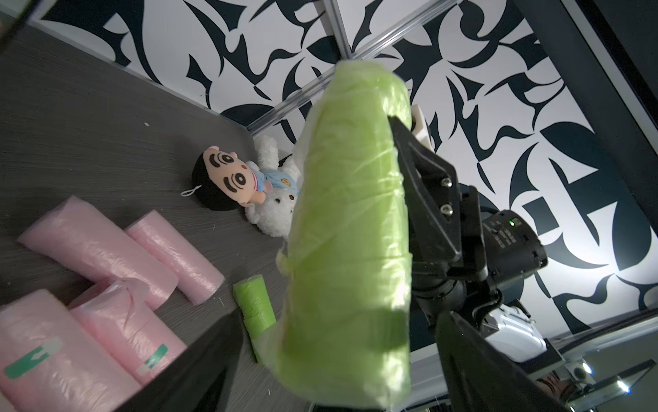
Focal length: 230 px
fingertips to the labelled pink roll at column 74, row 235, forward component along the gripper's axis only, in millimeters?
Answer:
Looks like 125 mm.
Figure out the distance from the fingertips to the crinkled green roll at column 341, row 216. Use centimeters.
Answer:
About 4.5 cm.
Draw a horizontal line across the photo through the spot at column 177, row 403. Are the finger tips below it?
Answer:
No.
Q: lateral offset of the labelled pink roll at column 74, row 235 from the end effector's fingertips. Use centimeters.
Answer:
Close to 25.8 cm left.
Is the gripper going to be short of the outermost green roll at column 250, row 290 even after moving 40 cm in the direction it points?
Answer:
No
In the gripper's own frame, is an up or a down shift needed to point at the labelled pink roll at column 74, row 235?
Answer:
To aim directly at the labelled pink roll at column 74, row 235, the end effector must shift, in its own frame, down.
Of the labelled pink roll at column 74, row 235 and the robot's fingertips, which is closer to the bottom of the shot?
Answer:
The robot's fingertips are nearer the bottom of the shot than the labelled pink roll at column 74, row 235.
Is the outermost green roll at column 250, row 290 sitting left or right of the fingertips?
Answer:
Left.
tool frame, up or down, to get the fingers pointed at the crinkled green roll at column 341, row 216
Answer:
In gripper coordinates, the vertical direction toward the crinkled green roll at column 341, row 216 is up.
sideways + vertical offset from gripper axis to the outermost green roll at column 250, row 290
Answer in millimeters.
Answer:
The gripper should go 156 mm left and 244 mm down.
